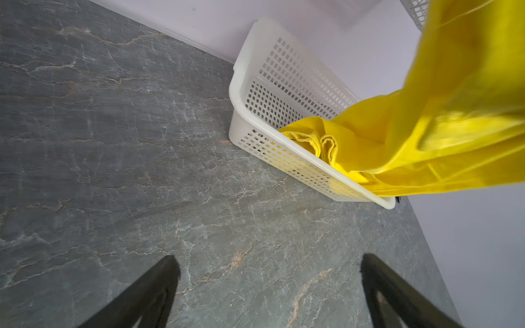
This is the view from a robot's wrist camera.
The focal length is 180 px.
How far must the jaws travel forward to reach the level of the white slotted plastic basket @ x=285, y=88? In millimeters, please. 406 mm
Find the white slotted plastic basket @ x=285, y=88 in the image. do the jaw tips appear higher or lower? lower
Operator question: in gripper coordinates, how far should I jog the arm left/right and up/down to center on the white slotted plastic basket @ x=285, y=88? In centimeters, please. right: 5.1 cm; up: 3.6 cm
